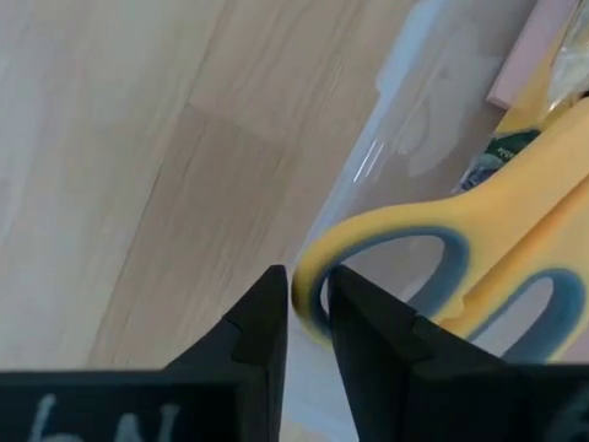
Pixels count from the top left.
### depth check: the surface at (249,360) vs the surface at (480,140), which is farther
Use a full sentence.
Depth comparison of the surface at (249,360) and the surface at (480,140): the farther is the surface at (480,140).

### How far away does the surface at (417,275) sit from the point where this was shot? Use a full sentence.
Seen from the camera, the surface at (417,275) lies at a depth of 0.147 meters.

### Quick one: depth of the surface at (508,100)? Use a full sentence.
The distance from the camera to the surface at (508,100) is 0.134 meters.

### what is distance of the surface at (169,62) to the camera
Use a full sentence.
The camera sees the surface at (169,62) at a depth of 0.143 meters.

### Looking at this photo, what's the depth of the surface at (205,79)? Use a full sentence.
Measured from the camera, the surface at (205,79) is 0.144 meters away.

### Estimate the distance from the camera to the surface at (320,213). Use a full sentence.
Seen from the camera, the surface at (320,213) lies at a depth of 0.146 meters.

